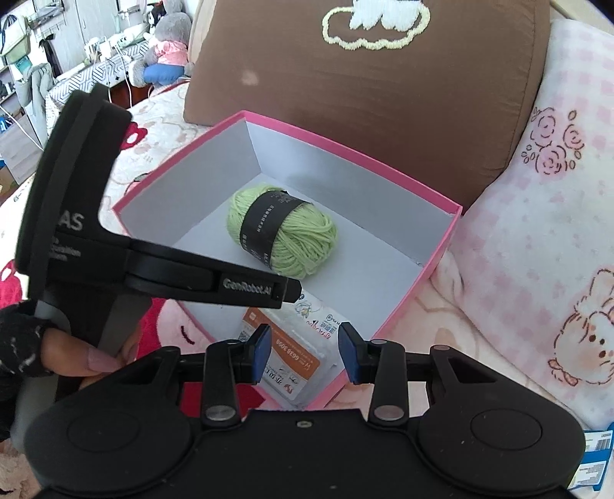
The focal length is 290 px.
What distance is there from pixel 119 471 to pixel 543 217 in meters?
0.305

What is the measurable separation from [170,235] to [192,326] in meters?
0.129

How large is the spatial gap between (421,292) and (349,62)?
0.282 meters

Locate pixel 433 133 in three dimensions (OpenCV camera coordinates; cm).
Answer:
(14.0, -14.5, 26.5)

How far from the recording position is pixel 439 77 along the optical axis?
222mm

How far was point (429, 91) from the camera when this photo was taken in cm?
23.9

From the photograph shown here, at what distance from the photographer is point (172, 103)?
0.608 metres

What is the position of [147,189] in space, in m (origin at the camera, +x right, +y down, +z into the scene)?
(-0.178, -0.088, 0.281)

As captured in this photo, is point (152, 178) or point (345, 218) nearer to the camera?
point (152, 178)

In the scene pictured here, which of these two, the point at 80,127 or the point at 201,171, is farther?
the point at 201,171

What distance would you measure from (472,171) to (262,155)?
0.270 m

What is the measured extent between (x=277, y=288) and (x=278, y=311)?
0.399 feet

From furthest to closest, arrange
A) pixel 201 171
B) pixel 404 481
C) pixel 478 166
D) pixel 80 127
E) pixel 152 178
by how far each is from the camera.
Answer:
pixel 201 171 → pixel 152 178 → pixel 478 166 → pixel 80 127 → pixel 404 481

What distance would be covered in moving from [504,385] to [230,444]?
0.070 m

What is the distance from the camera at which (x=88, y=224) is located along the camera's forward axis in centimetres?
8.4

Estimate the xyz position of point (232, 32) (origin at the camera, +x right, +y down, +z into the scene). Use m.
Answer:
(-0.131, -0.426, 0.378)

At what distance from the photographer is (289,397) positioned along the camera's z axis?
0.221 m

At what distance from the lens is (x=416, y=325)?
10.57 inches

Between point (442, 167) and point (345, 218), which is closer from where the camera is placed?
point (442, 167)

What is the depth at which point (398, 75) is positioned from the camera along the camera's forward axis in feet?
0.818

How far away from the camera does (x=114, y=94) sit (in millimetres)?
859

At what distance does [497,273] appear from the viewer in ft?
0.722

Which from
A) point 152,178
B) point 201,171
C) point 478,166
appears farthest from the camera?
point 201,171
